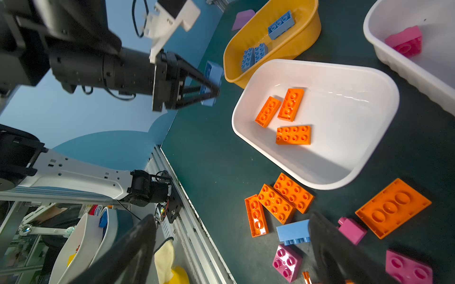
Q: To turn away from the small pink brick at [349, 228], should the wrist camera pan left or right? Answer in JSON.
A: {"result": "left"}
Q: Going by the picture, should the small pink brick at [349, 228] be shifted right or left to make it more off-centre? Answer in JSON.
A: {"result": "right"}
